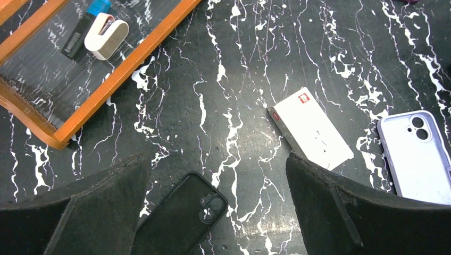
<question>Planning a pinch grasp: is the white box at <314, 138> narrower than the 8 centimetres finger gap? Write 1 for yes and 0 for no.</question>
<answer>1</answer>
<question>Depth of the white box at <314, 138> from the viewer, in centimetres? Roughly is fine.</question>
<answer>30 centimetres</answer>
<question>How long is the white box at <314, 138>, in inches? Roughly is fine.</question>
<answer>4 inches</answer>
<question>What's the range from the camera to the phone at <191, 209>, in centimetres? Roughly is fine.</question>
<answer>32 centimetres</answer>
